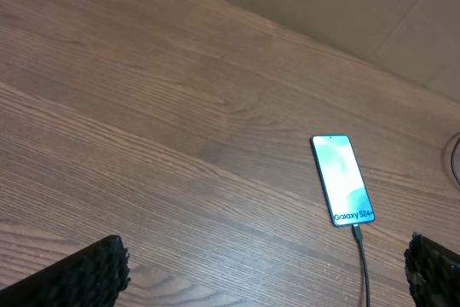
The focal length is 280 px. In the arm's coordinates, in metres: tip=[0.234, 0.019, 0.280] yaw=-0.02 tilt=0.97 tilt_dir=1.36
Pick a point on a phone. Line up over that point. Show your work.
Phone: at (345, 190)
Spot straight below the gripper: (196, 286)
Gap right in the image ≈ 0.221 m
Gap up in the image ≈ 0.144 m
Image right, in the arm's axes = (cos(yaw), sin(yaw)) = (cos(-0.02), sin(-0.02)) = (1.000, -0.020)
Image up, in the arm's axes = (-sin(yaw), cos(yaw)) = (0.020, 1.000)
Move = gap right × image right + gap up × image up = 0.221 × (1.000, -0.020) + 0.144 × (0.020, 1.000) = (0.224, 0.140) m
Goal = tip + move = (0.234, 0.019) + (0.224, 0.140) = (0.458, 0.159) m
Distance to move = √(0.224² + 0.140²) = 0.264 m
Lined up before the move (within 0.02 m)? 0.264 ≥ 0.02, so no
